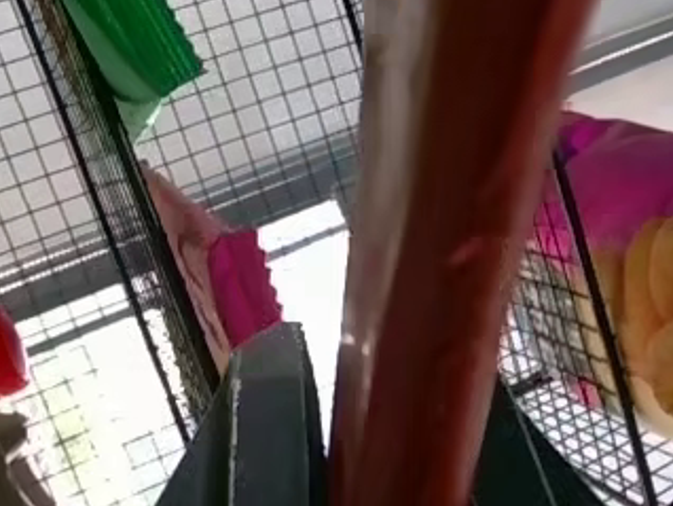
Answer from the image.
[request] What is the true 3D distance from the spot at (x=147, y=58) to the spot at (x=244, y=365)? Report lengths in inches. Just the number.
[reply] 4.0
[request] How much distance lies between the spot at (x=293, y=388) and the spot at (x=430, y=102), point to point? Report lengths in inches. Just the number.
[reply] 1.5
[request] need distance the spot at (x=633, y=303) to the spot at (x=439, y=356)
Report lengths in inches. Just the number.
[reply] 10.0
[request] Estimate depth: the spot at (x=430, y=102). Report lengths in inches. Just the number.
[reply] 2.0
